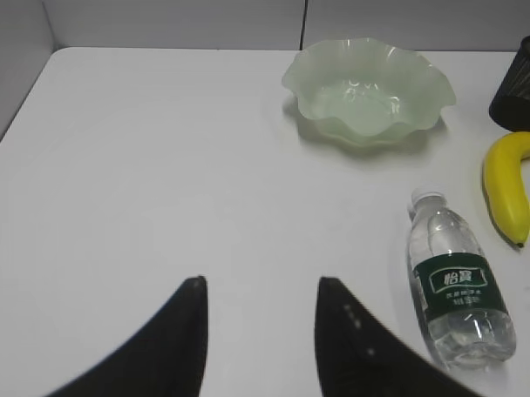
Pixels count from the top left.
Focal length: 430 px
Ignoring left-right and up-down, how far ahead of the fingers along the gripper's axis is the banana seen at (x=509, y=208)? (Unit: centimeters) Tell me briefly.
About 31 cm.

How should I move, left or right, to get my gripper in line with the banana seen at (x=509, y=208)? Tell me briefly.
Easy: right.

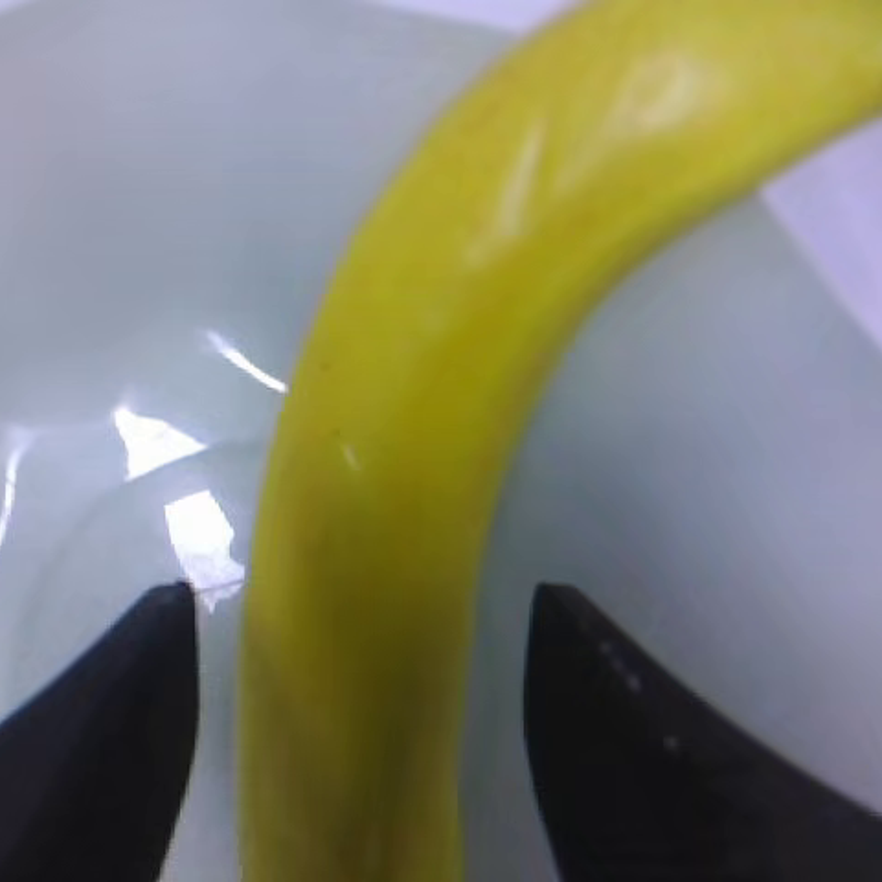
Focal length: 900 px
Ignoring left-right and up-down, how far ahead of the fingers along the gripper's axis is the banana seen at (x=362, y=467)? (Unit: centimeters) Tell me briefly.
About 4 cm.

